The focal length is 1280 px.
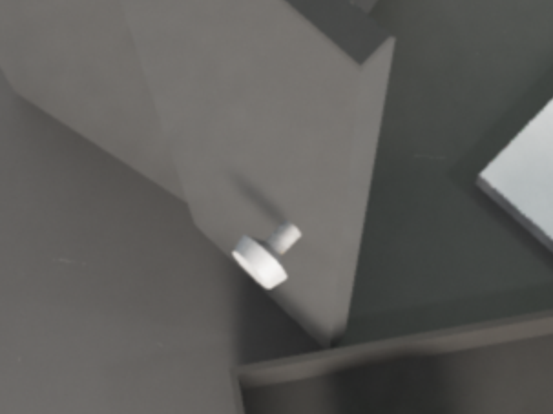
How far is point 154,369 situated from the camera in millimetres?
839

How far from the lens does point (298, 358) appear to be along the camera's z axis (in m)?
0.764

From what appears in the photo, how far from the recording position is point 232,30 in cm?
41.5

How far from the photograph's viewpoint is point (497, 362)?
83.3 centimetres

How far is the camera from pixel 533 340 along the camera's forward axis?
2.743ft
